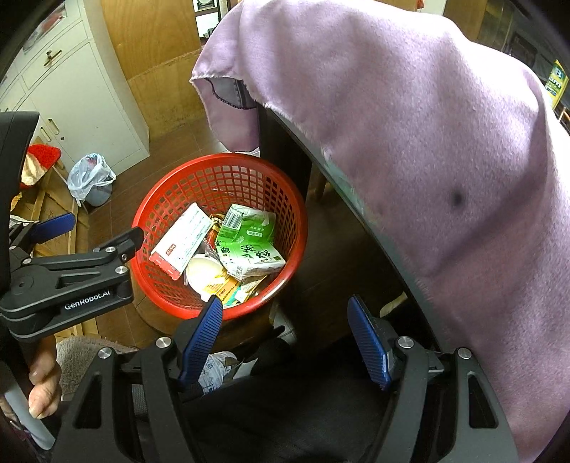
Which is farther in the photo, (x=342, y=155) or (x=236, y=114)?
(x=236, y=114)

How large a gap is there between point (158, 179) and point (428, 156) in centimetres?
122.5

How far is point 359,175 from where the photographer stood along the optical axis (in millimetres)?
101

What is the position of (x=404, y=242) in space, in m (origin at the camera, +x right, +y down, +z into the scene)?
(0.053, 0.000, 0.089)

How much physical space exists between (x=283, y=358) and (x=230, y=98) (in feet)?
1.205

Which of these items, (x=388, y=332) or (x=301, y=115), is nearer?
(x=388, y=332)

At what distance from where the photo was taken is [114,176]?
903mm

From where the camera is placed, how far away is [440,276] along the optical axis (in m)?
0.076

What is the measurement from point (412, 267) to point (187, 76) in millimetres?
1610

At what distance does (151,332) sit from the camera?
67.4cm

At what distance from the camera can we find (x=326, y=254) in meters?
0.813

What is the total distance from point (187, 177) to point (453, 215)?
0.974 ft

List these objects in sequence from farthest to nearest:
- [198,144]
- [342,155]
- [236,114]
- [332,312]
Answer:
[198,144]
[332,312]
[236,114]
[342,155]

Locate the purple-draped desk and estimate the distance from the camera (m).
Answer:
(409, 124), 0.063 m

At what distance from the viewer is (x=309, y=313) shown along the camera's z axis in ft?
2.358

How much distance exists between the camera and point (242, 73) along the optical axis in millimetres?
157

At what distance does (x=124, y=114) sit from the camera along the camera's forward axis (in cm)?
74.9

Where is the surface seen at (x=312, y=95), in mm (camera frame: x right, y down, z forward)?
(15, -83, 103)
